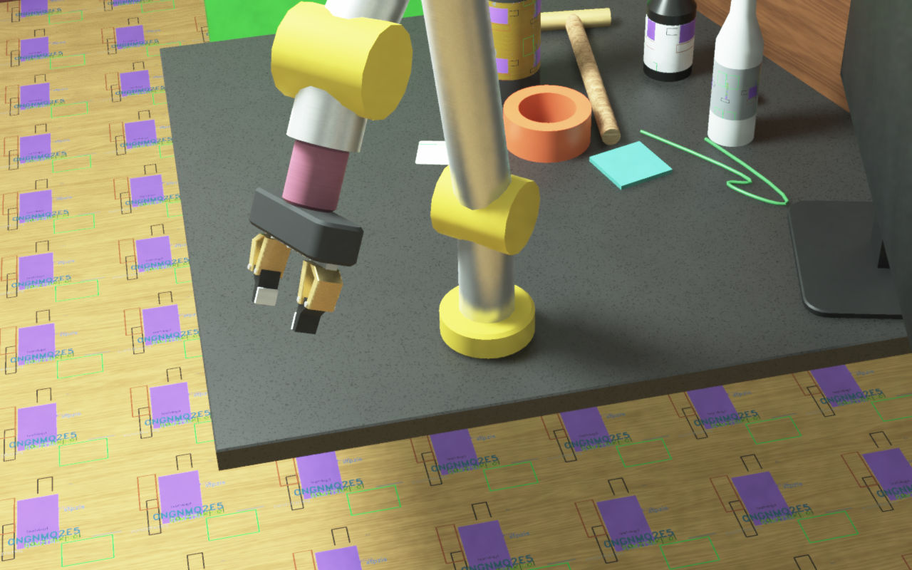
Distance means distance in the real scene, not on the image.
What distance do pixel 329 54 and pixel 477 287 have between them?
471 millimetres

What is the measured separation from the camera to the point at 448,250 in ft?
6.036

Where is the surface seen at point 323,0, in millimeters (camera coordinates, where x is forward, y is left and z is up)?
(3435, 297, 636)

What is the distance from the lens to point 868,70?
1.802 m

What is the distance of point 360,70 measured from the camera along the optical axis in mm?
1219

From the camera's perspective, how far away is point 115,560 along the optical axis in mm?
2432

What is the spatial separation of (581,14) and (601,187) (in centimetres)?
41.5

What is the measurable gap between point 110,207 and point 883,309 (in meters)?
1.925

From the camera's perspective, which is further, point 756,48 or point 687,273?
point 756,48

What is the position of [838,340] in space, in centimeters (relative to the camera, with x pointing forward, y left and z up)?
(169.1, -42.1, -6.1)

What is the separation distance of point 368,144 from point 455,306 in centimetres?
41.0

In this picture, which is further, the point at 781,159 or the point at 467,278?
the point at 781,159

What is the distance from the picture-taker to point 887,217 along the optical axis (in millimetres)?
1678

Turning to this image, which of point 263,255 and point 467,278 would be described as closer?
point 263,255

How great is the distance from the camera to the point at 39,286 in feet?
9.853

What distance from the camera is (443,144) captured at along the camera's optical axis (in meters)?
2.025

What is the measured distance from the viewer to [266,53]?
2.230 metres
